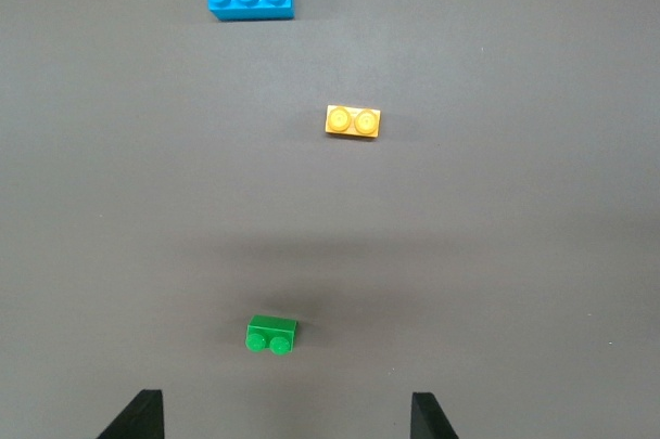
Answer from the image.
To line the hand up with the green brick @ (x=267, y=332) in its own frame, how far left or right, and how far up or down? left 55 millimeters; down 92 millimeters
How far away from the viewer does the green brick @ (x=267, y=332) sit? 559 millimeters
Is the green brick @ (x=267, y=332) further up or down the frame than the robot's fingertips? up
